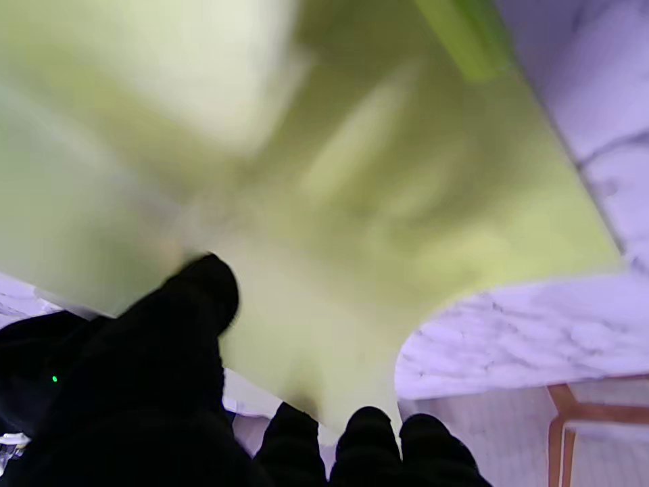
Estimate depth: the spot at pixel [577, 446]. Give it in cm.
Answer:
45.9 centimetres.
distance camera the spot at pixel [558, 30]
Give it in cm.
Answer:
12.4 centimetres.
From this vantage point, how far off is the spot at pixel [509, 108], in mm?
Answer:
146 millimetres.
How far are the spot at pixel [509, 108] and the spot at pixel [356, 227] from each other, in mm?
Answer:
81 millimetres.
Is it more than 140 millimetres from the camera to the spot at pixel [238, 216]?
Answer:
Yep.
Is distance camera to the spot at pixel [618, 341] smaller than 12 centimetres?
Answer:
Nope.
